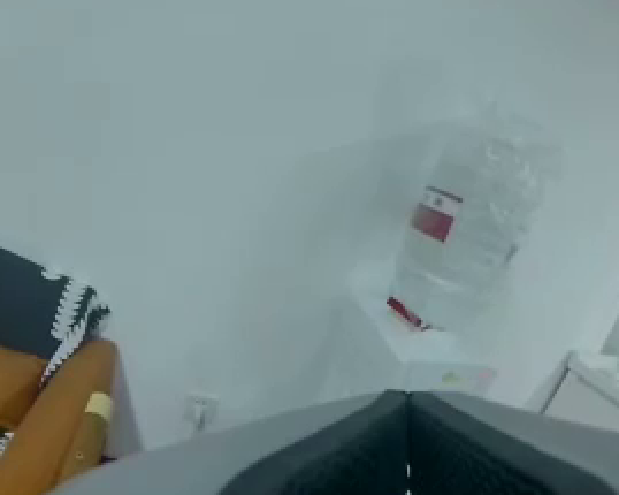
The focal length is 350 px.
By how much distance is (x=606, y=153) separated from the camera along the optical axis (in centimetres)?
92.6

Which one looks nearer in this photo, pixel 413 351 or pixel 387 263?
pixel 413 351

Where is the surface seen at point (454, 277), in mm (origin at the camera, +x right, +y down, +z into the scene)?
(300, 66, 682)

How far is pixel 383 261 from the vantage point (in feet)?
2.974

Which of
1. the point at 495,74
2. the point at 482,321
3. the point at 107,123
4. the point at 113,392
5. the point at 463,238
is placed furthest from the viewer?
the point at 482,321

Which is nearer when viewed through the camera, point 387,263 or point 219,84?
point 219,84

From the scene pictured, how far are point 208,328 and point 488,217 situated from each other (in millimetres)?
726

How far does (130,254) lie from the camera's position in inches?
32.39

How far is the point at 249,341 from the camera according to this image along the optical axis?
925 millimetres

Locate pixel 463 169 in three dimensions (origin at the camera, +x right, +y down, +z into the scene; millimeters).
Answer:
(318, -166, 665)

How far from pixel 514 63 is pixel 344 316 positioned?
2.831 feet

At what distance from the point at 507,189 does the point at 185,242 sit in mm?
737

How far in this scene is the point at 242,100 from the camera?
0.752 meters

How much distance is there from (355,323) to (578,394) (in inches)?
43.46

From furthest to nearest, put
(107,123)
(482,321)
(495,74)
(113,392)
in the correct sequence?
(482,321) → (113,392) → (495,74) → (107,123)

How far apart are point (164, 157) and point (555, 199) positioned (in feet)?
3.732

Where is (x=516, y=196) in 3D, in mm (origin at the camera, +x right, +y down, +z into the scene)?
(436, -107, 643)

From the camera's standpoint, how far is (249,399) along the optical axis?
980 millimetres

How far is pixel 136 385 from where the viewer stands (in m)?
0.928

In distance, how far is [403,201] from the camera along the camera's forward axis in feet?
2.838

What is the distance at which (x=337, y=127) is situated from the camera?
2.597ft

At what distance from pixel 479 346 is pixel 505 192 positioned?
63.6 centimetres

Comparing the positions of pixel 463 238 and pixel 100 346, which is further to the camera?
pixel 100 346
